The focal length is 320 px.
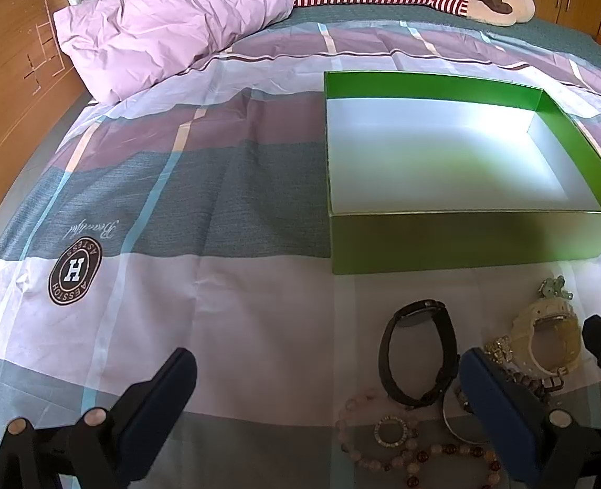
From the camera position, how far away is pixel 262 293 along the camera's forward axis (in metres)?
0.25

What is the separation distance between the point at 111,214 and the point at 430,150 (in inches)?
14.41

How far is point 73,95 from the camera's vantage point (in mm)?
507

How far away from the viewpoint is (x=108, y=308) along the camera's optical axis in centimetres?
25.5

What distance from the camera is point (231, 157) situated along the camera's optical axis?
35.1 cm

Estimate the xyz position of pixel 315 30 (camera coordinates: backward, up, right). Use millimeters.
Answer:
(-587, 461, 22)

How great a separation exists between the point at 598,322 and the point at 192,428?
0.25 meters

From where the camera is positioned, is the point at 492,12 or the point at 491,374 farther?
the point at 492,12

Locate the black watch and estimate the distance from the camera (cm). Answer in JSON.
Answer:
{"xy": [419, 350], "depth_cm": 20.7}

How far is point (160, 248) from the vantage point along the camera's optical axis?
28.6 cm

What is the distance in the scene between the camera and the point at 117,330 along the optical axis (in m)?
0.24

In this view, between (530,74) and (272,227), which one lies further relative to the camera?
(530,74)

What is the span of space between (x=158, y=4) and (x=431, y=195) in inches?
23.55

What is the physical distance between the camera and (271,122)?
1.265 ft

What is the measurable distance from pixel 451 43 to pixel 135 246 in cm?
67.4

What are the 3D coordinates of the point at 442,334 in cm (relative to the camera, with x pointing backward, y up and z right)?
(-20.8, -6.4, 10.1)

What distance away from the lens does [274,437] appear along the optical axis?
184mm

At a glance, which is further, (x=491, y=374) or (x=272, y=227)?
(x=272, y=227)
